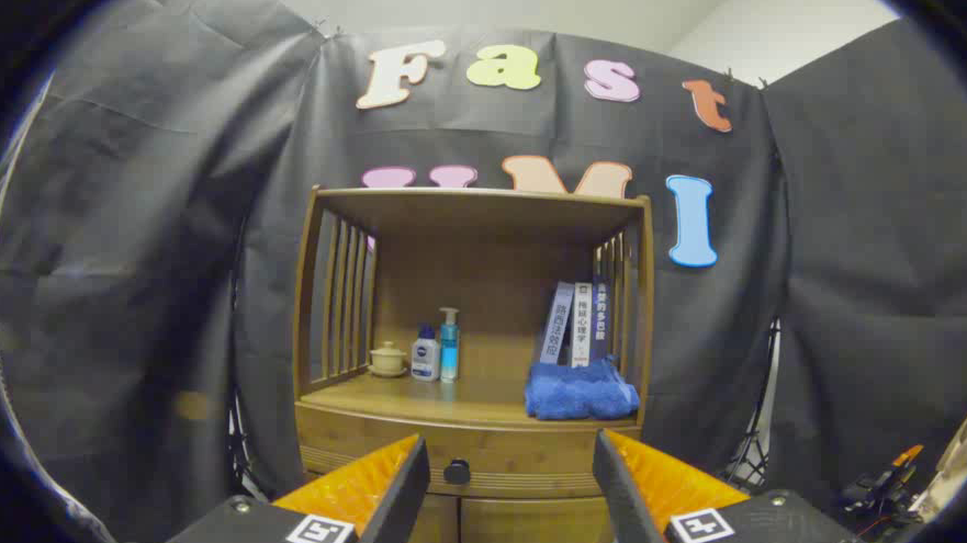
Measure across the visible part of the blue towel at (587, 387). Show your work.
Physical span ≈ 16.7 cm
Endpoints: (525, 389), (633, 387)
Span in pixels = √((633 − 525)² + (389 − 387)²) = 108 px
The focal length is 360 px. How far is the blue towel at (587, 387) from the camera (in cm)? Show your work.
Distance from the camera = focal length × physical span / span in pixels = 360 × 16.7 / 108 = 55.7 cm
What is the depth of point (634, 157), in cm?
92.0
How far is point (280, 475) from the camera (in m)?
0.73
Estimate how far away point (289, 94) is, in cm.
72.2
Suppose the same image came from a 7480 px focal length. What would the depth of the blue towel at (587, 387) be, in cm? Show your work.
Distance from the camera = focal length × physical span / span in pixels = 7480 × 16.7 / 108 = 1156.6 cm
